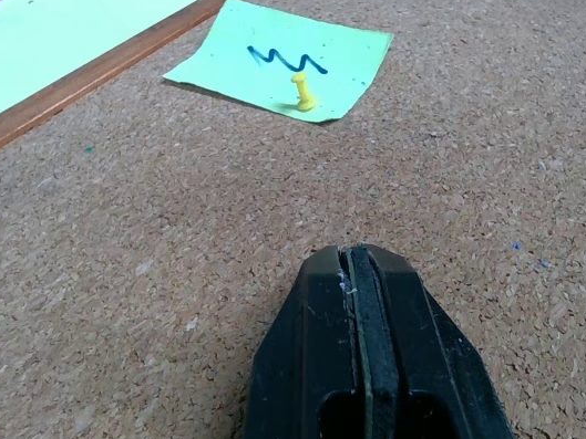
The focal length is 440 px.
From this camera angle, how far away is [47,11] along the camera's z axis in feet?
0.99

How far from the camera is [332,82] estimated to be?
17.0 centimetres

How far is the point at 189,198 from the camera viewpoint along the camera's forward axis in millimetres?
135

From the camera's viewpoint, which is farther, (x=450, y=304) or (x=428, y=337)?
(x=450, y=304)

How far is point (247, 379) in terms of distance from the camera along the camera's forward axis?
0.306 feet

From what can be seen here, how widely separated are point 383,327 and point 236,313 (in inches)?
1.80

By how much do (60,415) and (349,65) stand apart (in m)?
0.15

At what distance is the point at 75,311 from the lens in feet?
0.36

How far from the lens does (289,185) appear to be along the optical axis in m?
0.13

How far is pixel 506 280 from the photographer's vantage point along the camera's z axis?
0.10 m

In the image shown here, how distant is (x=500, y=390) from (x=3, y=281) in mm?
127

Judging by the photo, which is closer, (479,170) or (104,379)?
(104,379)

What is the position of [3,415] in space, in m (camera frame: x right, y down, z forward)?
(-0.063, 0.043, 0.095)

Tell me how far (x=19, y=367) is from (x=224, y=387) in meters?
0.05

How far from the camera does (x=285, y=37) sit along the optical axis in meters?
0.20

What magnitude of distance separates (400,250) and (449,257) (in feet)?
0.04

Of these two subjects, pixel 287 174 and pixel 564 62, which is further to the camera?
pixel 564 62

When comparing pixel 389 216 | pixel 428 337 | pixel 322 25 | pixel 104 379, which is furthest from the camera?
pixel 322 25

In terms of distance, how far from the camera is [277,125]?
0.15m

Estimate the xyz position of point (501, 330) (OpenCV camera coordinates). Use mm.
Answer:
(46, 24, 93)

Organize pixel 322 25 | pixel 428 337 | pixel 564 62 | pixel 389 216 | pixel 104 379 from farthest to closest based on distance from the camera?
pixel 322 25 → pixel 564 62 → pixel 389 216 → pixel 104 379 → pixel 428 337

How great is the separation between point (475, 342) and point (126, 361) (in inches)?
3.07

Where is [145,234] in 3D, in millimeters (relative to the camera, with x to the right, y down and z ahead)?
(-42, 4, 126)
